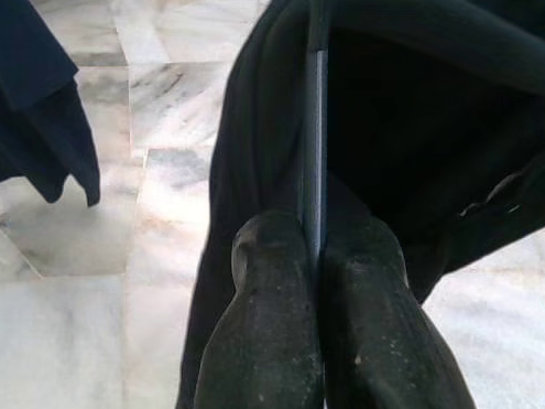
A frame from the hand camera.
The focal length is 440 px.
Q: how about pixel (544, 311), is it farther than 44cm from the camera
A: Yes.
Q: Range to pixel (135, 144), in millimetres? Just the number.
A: 1060
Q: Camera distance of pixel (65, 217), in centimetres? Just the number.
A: 95.0
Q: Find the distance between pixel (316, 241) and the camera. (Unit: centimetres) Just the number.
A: 7.8
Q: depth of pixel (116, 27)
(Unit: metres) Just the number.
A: 1.313
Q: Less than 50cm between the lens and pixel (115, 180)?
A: No.
